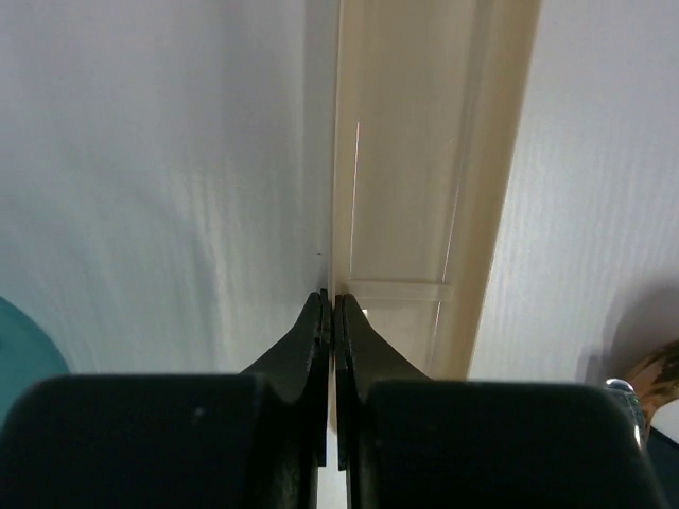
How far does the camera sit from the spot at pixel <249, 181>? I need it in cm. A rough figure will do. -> 14 cm.
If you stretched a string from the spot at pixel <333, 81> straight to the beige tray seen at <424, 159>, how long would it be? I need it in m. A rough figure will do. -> 0.04 m.
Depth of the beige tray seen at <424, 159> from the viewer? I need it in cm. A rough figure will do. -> 13 cm.
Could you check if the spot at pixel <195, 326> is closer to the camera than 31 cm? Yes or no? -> Yes.
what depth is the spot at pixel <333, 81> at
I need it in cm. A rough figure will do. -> 13 cm.
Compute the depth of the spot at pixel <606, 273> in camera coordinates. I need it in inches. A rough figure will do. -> 6 in.
